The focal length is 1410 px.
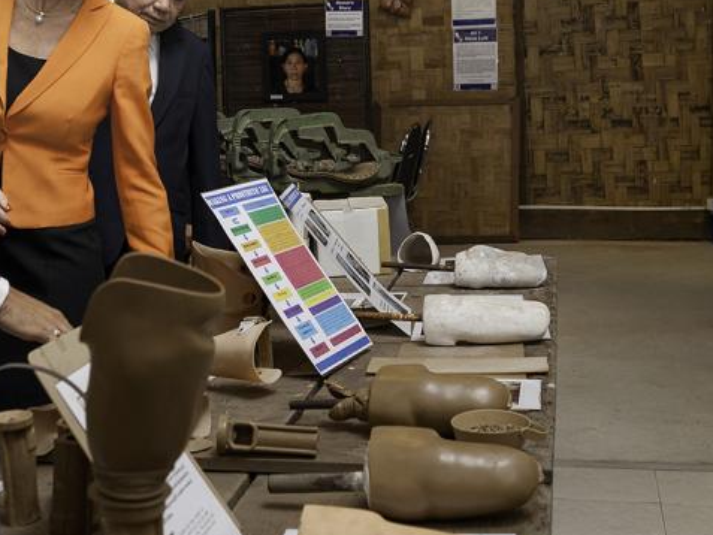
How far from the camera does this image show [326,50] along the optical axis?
34.5 feet

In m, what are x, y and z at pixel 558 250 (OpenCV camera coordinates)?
(1.46, -0.13, 10.41)

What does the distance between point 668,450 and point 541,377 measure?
284 cm

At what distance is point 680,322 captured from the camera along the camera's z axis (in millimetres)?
7586

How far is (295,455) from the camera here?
2017 mm

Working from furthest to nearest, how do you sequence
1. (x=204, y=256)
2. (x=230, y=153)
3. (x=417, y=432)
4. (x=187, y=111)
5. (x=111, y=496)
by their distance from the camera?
(x=230, y=153) > (x=187, y=111) > (x=204, y=256) > (x=417, y=432) > (x=111, y=496)

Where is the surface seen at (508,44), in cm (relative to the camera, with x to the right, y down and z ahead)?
(113, -167, 1062)

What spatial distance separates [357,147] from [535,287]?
540 cm

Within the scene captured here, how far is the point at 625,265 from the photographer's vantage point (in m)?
9.63

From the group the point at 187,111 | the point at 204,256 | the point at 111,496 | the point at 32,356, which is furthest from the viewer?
the point at 187,111

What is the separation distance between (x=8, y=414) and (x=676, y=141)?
9515mm

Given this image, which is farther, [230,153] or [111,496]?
[230,153]

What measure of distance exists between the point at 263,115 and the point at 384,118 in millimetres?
1915

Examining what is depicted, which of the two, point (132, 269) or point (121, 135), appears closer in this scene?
point (132, 269)

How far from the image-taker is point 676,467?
4997mm

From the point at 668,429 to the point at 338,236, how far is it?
111 inches

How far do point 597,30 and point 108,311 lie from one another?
32.9ft

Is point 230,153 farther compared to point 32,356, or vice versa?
point 230,153

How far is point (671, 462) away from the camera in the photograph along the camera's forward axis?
5.06 m

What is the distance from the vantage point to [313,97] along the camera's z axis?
1057 cm

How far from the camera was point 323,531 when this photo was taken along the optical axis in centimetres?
143

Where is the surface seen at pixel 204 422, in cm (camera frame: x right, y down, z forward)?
(-23, 23, 212)

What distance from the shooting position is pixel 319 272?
2.75 metres
